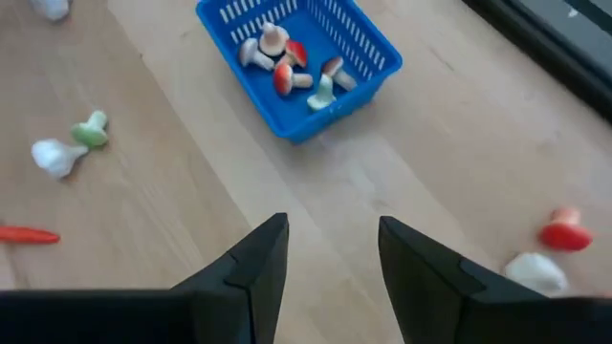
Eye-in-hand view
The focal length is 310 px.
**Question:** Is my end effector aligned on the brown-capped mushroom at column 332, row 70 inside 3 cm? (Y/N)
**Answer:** N

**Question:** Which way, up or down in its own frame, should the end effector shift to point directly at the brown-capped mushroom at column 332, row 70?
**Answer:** To aim directly at the brown-capped mushroom at column 332, row 70, the end effector must shift, in its own frame, up.

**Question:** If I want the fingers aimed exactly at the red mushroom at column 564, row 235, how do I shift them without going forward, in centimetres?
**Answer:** 17.8 cm right and 6.7 cm down, then it's aligned.

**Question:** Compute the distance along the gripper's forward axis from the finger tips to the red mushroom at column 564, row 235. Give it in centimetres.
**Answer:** It's 10.0 cm.

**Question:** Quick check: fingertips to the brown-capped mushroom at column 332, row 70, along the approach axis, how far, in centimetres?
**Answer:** Estimated 18.9 cm.

